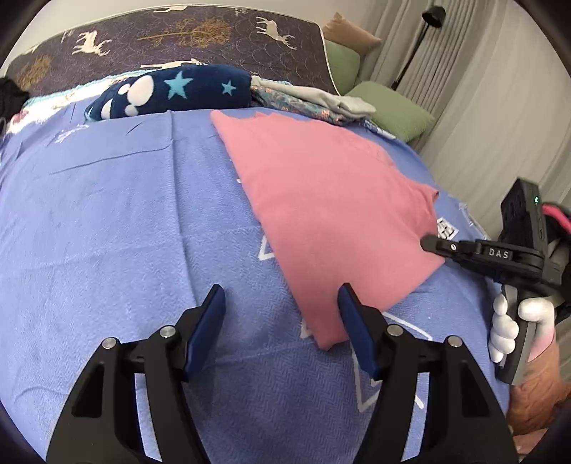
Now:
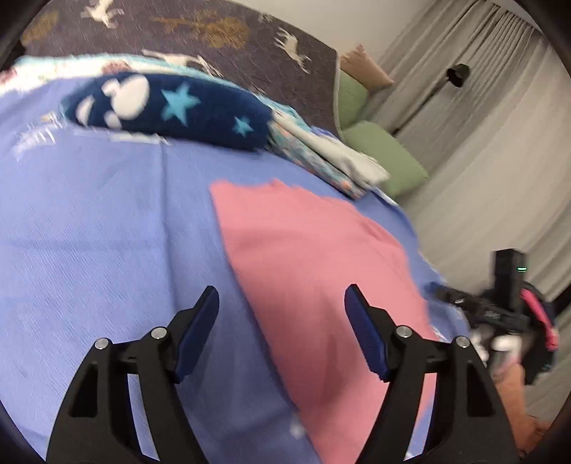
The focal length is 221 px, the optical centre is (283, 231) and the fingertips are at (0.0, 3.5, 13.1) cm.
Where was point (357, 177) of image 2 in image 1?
[333, 105]
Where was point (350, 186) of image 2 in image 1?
[328, 113]
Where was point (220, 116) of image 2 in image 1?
[209, 85]
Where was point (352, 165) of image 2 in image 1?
[326, 96]
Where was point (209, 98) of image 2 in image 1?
[198, 74]
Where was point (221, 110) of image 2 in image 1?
[209, 81]
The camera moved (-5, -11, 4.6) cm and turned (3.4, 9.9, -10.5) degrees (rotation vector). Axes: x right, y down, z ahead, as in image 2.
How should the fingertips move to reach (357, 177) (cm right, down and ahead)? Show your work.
Match in image 1: (333, 105)
Lens distortion: too large to triangulate
Depth ≈ 32.7 cm
Right of the camera ≈ 11.8 cm
Down from the camera ≈ -8.6 cm
From the fingertips = (right, down, depth) − fingertips = (11.8, -8.6, 32.7) − (0.0, 3.5, 13.1) = (11.8, -12.1, 19.6) cm
Between the fingers? no
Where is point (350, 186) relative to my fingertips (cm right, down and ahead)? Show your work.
Match in image 1: (328, 113)
Lens distortion: too large to triangulate
Depth ≈ 34.0 cm
Right of the camera ≈ 11.0 cm
Down from the camera ≈ -7.4 cm
From the fingertips = (right, down, depth) − fingertips = (11.0, -7.4, 34.0) − (0.0, 3.5, 13.1) = (11.0, -10.9, 20.9) cm
Between the fingers? no
